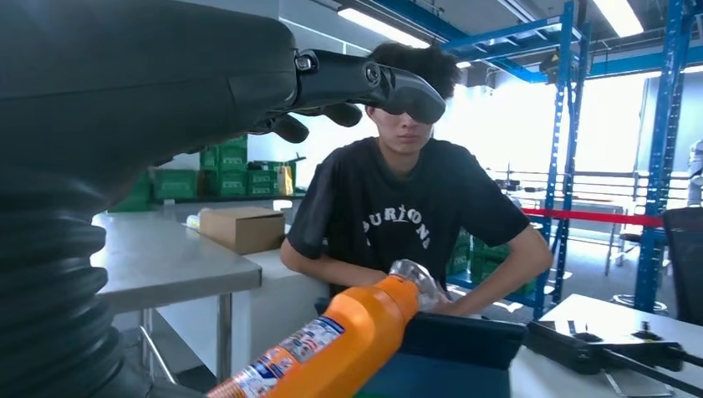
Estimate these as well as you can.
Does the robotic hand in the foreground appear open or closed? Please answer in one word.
Open

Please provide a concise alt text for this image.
A black robotic hand reaches across the view above an orange bottle, with a seated person in a bright workspace behind it.

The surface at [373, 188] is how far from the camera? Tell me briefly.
It's about 0.866 meters away.

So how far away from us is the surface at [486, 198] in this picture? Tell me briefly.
Roughly 0.885 meters.

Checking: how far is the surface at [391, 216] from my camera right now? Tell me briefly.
0.867 meters.

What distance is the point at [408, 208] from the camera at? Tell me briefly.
Its depth is about 0.868 meters.

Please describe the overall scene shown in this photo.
A person in a dark printed T-shirt sits behind a dark container in a bright indoor workspace, with an orange bottle in front of them. Part of a black robotic hand extends across the upper left of the view. Tables, a cardboard box, green crates and blue metal shelving are visible in the background.

